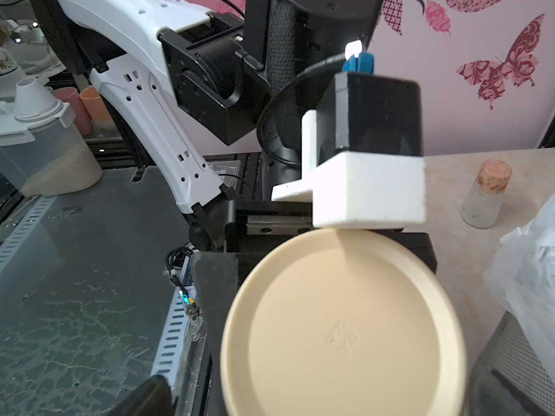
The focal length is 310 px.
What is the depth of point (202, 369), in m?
0.444
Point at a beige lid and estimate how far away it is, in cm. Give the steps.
Pixel: (344, 354)
Opposite edges: (220, 364), (465, 364)
Size in the image = 465 − 220 = 245 px
Real size ≈ 7.8 cm
Depth = focal length × real size ÷ size in the image = 310 × 7.8 ÷ 245 = 9.9 cm
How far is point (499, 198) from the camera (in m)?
0.548
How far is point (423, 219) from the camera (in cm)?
9.9
